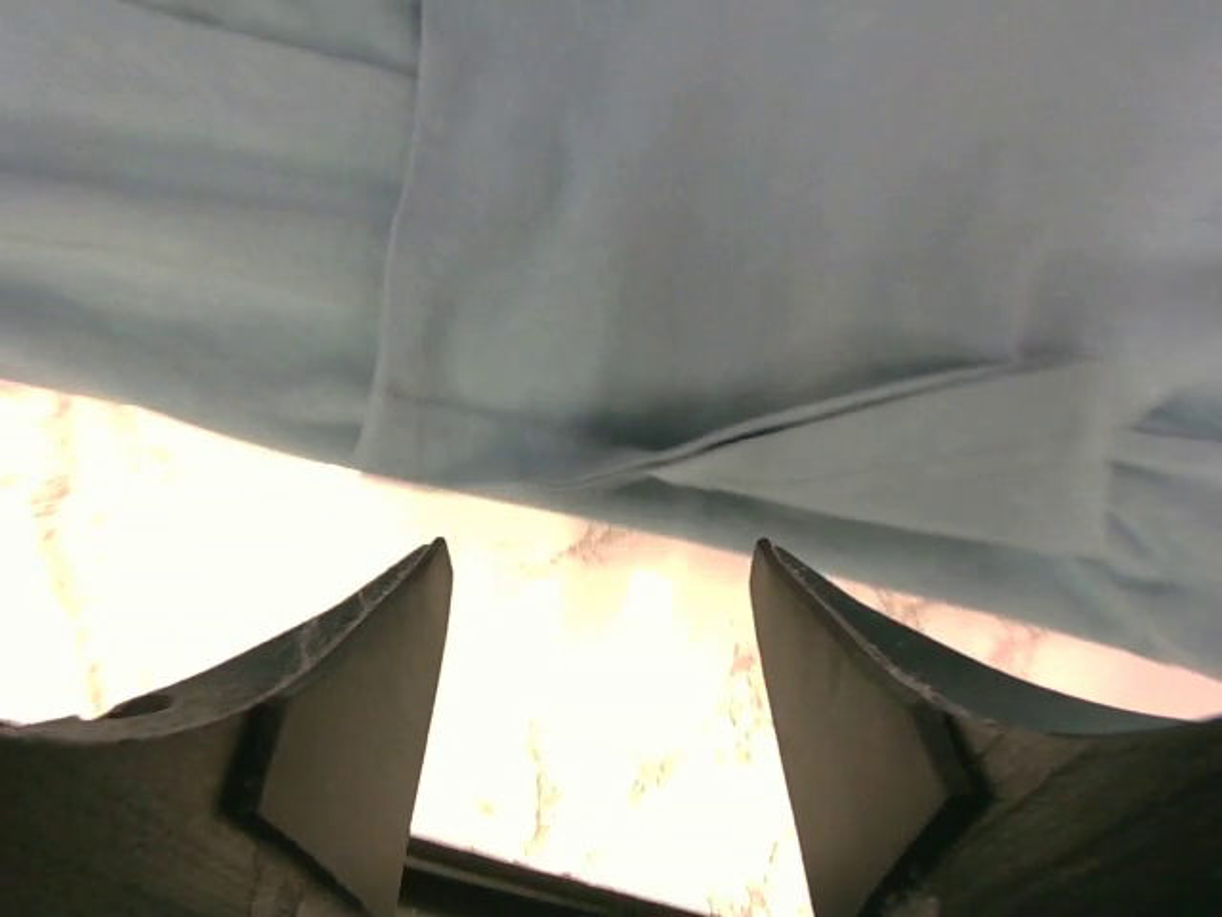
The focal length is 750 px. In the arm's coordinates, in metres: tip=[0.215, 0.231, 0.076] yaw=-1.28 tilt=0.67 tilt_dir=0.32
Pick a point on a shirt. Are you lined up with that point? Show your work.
Shirt: pixel (764, 230)
Spot straight below the gripper: (604, 489)
Error right in the image ≈ 0.043 m
Error up in the image ≈ 0.071 m
Image right, in the arm's axes = (cos(yaw), sin(yaw)) = (cos(-1.28), sin(-1.28)) = (0.287, -0.958)
Image up, in the arm's axes = (-sin(yaw), cos(yaw)) = (0.958, 0.287)
Move = error right × image right + error up × image up = 0.043 × (0.287, -0.958) + 0.071 × (0.958, 0.287) = (0.080, -0.021) m
New position = tip + move = (0.215, 0.231) + (0.080, -0.021) = (0.295, 0.210) m
Length of the move = √(0.080² + (-0.021)²) = 0.083 m
Lined up (within 0.02 m)? 0.083 ≥ 0.02, so no
